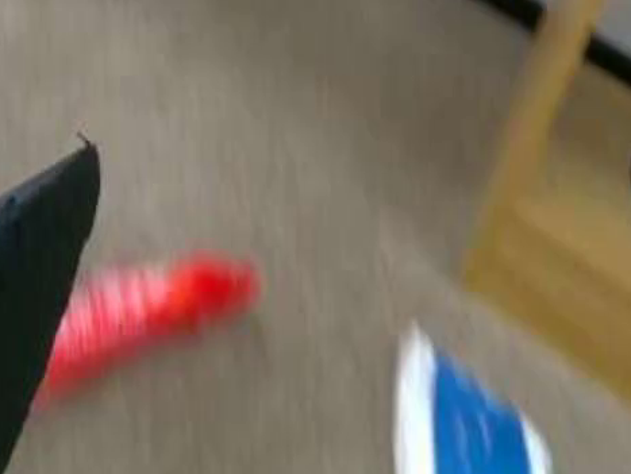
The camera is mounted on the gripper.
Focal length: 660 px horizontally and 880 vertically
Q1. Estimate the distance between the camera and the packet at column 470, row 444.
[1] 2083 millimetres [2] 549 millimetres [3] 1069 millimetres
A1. [2] 549 millimetres

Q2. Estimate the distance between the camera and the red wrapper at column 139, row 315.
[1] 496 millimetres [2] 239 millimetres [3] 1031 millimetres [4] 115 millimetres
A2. [1] 496 millimetres

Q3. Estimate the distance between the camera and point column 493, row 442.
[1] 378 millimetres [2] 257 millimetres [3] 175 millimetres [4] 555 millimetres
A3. [4] 555 millimetres

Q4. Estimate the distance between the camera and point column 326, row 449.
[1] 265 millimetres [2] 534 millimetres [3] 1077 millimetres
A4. [2] 534 millimetres

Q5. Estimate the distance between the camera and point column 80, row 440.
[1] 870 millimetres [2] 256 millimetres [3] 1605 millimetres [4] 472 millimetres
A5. [4] 472 millimetres

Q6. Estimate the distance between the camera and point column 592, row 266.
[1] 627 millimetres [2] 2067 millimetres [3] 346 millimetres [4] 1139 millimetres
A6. [1] 627 millimetres

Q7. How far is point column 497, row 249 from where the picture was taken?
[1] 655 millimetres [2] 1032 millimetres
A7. [1] 655 millimetres

